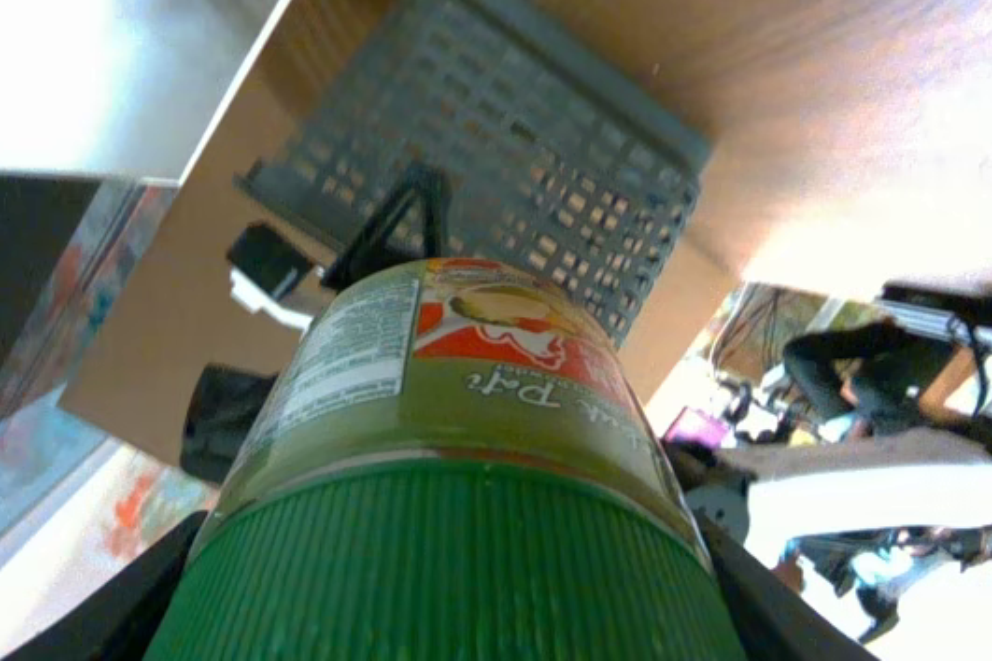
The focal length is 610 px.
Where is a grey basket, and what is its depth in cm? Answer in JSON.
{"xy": [471, 92], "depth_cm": 54.3}
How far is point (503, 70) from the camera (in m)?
0.546
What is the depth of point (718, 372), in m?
2.598
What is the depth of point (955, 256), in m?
0.499
